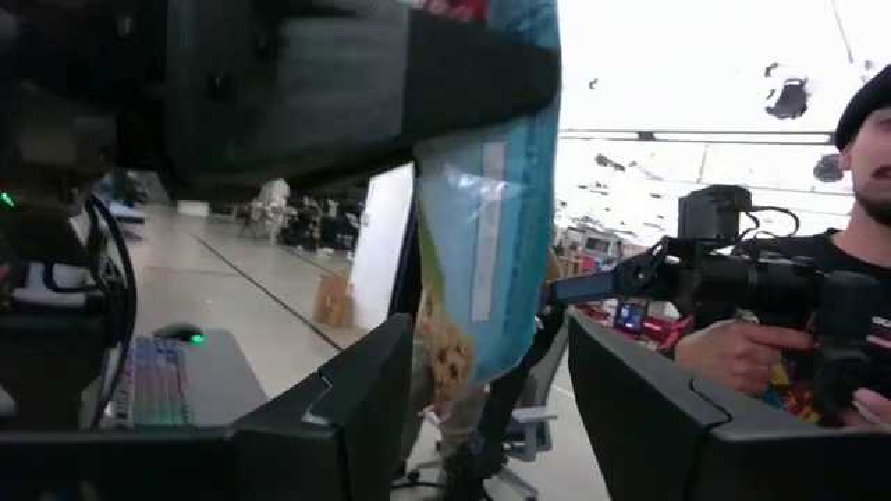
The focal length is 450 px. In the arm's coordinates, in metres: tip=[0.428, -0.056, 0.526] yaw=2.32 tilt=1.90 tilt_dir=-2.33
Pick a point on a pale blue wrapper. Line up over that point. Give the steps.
Pale blue wrapper: at (486, 209)
Where the gripper would land: (491, 333)
Gap right in the image ≈ -0.006 m
Gap up in the image ≈ -0.002 m
Image right, in the arm's axes = (cos(yaw), sin(yaw)) = (cos(2.32), sin(2.32)) = (-0.681, 0.732)
Image up, in the arm's axes = (-sin(yaw), cos(yaw)) = (-0.732, -0.681)
Move = gap right × image right + gap up × image up = -0.006 × (-0.681, 0.732) + (-0.002) × (-0.732, -0.681) = (0.006, -0.003) m
Target = tip + move = (0.428, -0.056) + (0.006, -0.003) = (0.434, -0.059) m
Distance to move = √(0.006² + (-0.003)²) = 0.007 m
Lined up already (within 0.02 m)? 0.007 < 0.02, so yes
